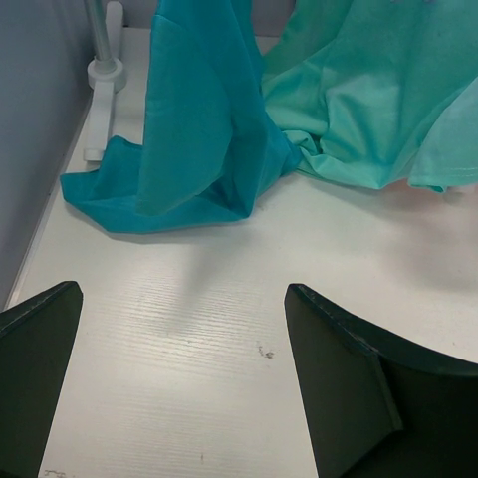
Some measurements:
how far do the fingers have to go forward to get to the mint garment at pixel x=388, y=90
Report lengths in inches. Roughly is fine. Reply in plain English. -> Only counting the approach direction, the mint garment at pixel x=388, y=90 is forward of the fingertip plane by 14 inches.
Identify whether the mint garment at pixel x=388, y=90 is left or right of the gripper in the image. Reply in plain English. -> From the hand's current position, the mint garment at pixel x=388, y=90 is to the right.
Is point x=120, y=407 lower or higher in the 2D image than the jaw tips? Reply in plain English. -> In the 2D image, point x=120, y=407 appears lower than the jaw tips.
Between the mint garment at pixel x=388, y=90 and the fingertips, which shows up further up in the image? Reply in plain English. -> The mint garment at pixel x=388, y=90 is further up in the image.
